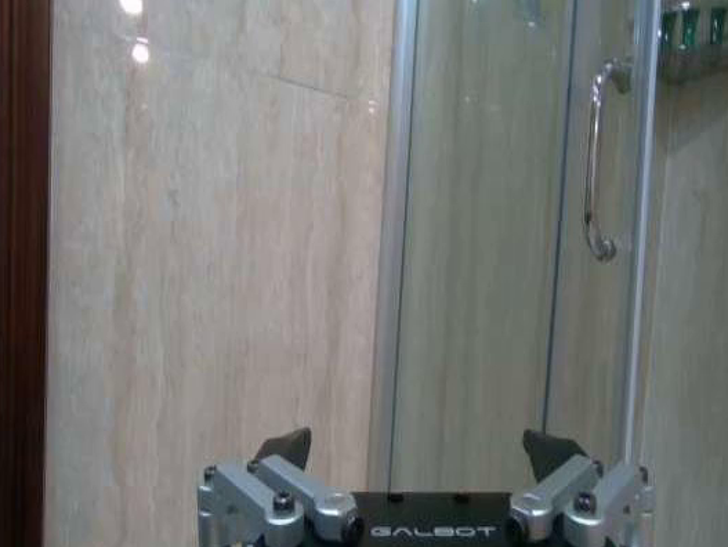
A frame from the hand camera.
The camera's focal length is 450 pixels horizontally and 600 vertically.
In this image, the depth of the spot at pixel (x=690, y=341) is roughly 42.1 inches.
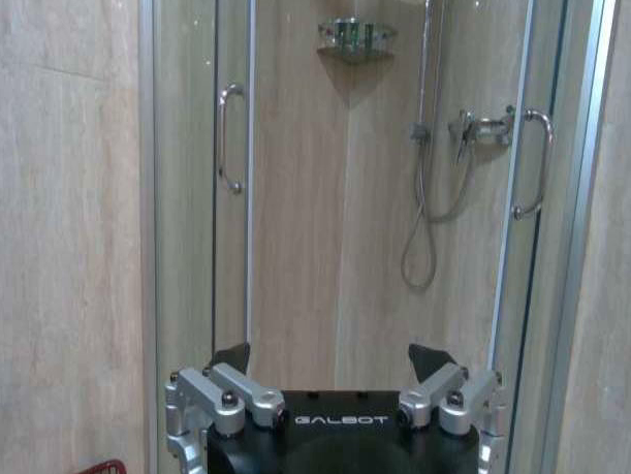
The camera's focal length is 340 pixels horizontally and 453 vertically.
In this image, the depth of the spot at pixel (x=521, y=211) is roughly 25.4 inches.
